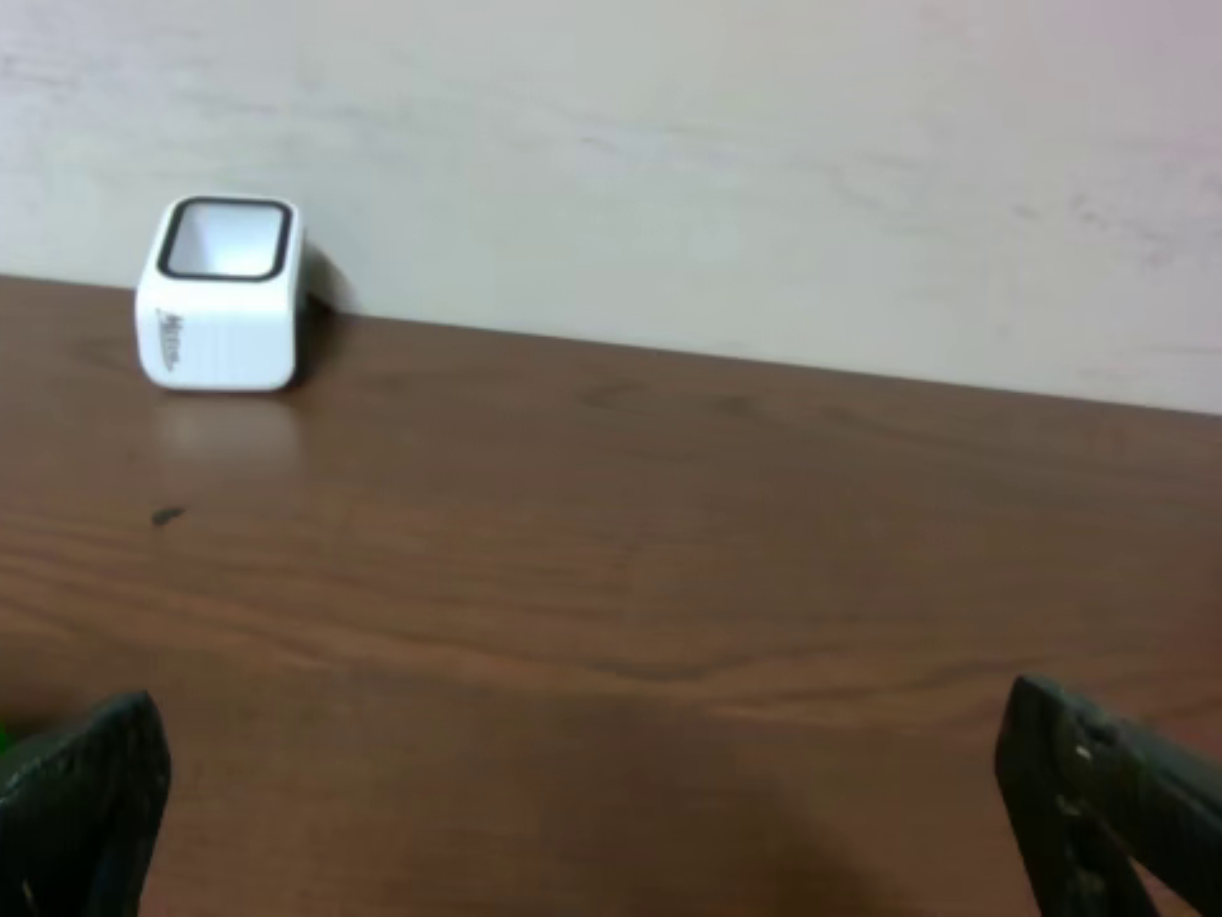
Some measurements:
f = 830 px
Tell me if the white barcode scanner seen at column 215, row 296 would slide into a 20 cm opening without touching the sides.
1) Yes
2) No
1

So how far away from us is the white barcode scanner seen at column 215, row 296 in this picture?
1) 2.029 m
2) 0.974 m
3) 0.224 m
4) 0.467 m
4

